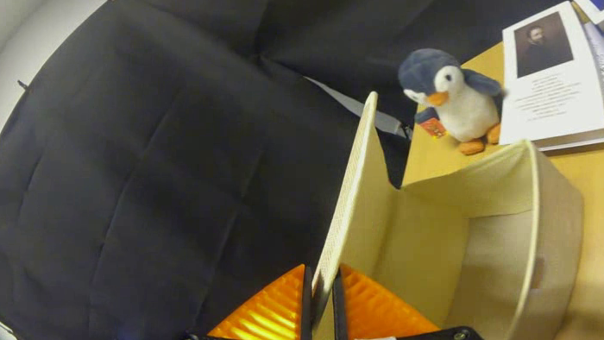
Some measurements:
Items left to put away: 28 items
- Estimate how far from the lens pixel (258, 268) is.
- 874 mm
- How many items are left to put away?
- There are 28 items left to put away.
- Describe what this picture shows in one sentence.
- An orange-fingered gripper is at the wall of an open cream box on a wooden surface, with a plush penguin and books behind it and black fabric to the left.
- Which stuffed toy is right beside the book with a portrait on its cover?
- A plush penguin
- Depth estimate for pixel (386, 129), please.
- 1112 mm
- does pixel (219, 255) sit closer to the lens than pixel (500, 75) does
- no
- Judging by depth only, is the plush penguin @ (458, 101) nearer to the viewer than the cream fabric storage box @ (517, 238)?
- no
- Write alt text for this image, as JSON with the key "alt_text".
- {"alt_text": "Orange gripper fingers at the edge of a cream box, near a plush penguin and books on a wooden surface"}
